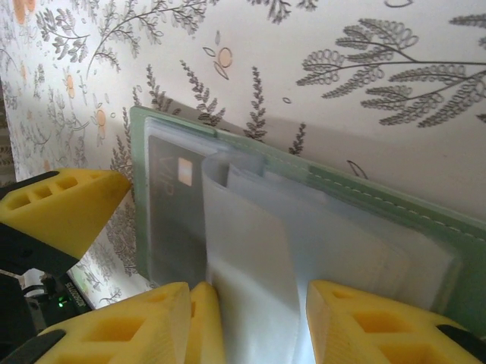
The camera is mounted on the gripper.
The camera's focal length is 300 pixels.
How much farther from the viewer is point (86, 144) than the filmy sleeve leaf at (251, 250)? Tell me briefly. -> Around 4.9 in, I think.
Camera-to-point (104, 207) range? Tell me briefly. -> 6.9 in.
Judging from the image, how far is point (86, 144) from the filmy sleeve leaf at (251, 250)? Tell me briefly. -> Approximately 7.3 in.
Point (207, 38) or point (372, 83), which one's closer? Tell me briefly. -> point (372, 83)
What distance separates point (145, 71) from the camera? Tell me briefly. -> Roughly 6.0 in from the viewpoint.
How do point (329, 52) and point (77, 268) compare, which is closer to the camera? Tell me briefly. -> Point (329, 52) is in front.
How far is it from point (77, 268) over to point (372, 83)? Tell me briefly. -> roughly 13.0 in
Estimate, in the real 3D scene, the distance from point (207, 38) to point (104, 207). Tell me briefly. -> Roughly 4.6 in.
